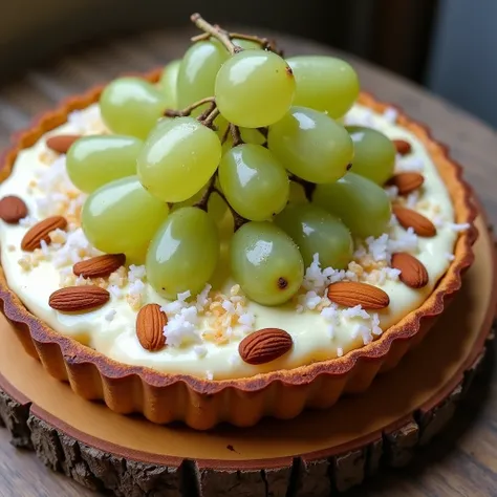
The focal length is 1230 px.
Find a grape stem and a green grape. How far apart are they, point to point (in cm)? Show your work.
Grape stem: pixel (243, 37), depth: about 43.4 cm
Green grape: pixel (182, 253), depth: about 41.5 cm
Gap in the image plane: about 7.9 cm
Depth gap = 43.4 - 41.5 = 1.9 cm
Distance = sqrt(gap in the image plane^2 + depth gap^2) = sqrt(7.9^2 + 1.9^2) = 8.1 cm
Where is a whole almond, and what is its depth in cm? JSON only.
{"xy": [358, 295], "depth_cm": 42.5}
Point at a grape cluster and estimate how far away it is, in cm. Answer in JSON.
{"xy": [234, 167], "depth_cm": 41.2}
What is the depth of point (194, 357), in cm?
41.1
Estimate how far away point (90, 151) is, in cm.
44.8
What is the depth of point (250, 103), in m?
0.403
